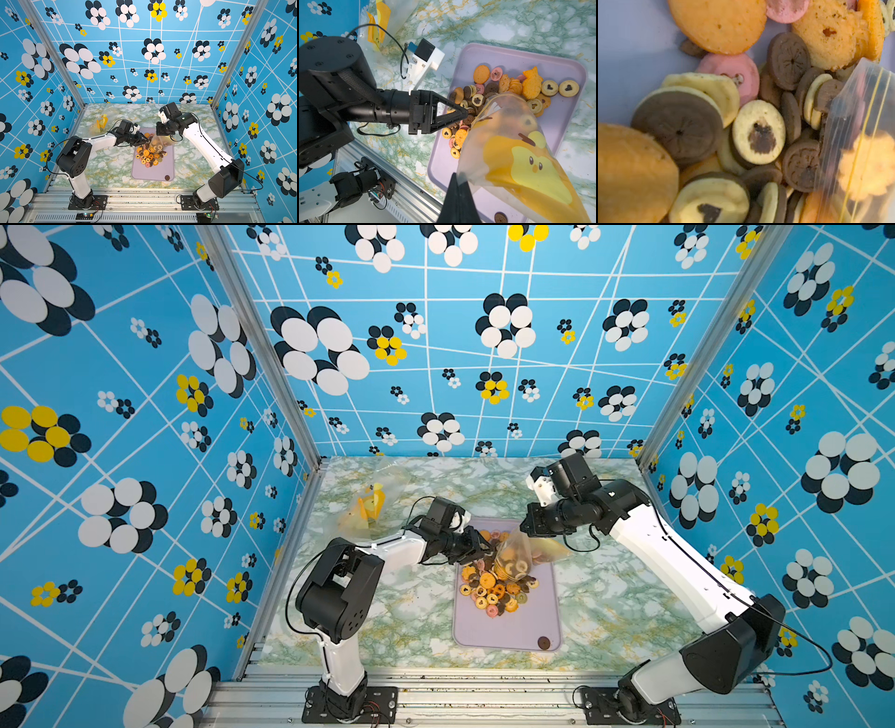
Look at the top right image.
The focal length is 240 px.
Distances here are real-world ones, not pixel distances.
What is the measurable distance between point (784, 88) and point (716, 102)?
39mm

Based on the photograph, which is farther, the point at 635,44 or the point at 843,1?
the point at 843,1

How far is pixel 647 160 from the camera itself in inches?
4.24

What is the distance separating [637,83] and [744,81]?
0.141 feet

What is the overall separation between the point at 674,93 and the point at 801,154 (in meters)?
0.07

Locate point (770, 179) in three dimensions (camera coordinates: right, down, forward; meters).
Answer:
(0.013, 0.034, 0.131)

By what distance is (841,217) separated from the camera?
0.397 feet

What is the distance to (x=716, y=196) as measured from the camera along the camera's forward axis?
0.12 metres

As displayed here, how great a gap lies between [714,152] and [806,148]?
4.9cm

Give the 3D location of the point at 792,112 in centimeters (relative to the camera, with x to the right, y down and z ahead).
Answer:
(2.5, 0.0, 13.2)

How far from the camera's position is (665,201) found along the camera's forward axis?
11.3cm

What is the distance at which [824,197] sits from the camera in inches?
5.17

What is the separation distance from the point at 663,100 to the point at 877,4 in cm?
15.2

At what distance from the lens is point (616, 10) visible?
108 mm

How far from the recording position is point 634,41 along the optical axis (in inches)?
4.45

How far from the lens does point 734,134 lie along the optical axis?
125 mm

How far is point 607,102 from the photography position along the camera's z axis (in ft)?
0.37

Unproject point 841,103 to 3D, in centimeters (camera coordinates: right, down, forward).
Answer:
(5.4, -0.5, 13.0)

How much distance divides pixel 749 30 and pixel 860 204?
0.10 metres

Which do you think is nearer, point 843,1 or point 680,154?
point 680,154
